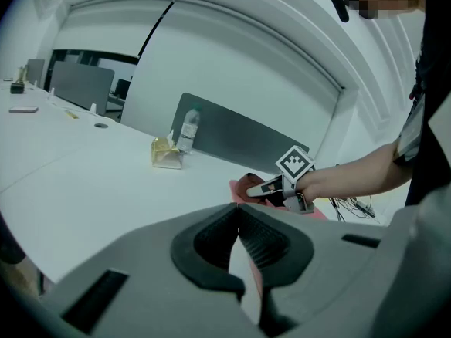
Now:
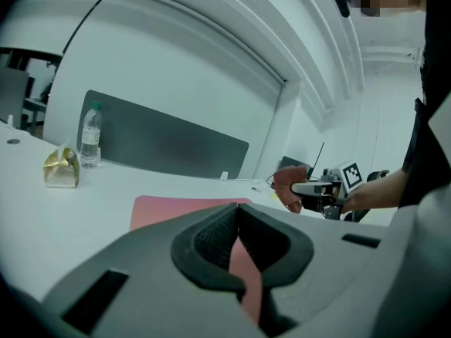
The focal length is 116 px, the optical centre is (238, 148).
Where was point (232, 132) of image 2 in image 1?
[291, 135]
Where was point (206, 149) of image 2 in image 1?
[276, 149]
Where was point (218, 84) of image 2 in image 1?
[283, 91]
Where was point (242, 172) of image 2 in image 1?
hidden
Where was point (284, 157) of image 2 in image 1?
[337, 165]
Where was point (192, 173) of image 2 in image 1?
[261, 167]
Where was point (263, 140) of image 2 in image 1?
[318, 145]
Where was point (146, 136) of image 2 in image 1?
[232, 133]
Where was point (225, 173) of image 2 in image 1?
hidden
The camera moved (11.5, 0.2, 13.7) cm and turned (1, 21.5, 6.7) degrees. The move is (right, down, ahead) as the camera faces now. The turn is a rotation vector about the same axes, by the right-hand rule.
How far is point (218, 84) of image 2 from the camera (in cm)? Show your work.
In image 1: (283, 91)
Lens distortion: too large to triangulate
Depth by eye ≈ 77.1 cm
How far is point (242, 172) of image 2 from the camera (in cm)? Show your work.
In image 1: hidden, so can't triangulate
Depth by eye ≈ 108.5 cm
